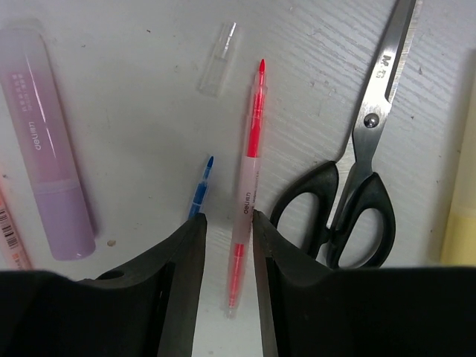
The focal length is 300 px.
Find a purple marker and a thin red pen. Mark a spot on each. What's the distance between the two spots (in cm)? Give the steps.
Purple marker: pixel (48, 141), depth ≈ 14.6 cm
Thin red pen: pixel (249, 190), depth ≈ 15.9 cm
Offset across the image ≈ 10.4 cm
Depth offset = 15.9 − 14.6 = 1.3 cm
Distance = √(offset across the image² + depth offset²) = √(10.4² + 1.3²) = 10.5 cm
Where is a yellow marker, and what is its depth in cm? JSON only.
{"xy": [461, 193], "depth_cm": 14.1}
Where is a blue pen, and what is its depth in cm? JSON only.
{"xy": [199, 190], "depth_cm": 15.8}
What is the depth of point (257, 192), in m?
0.159
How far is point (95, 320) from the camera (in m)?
0.043
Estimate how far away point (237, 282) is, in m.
0.176
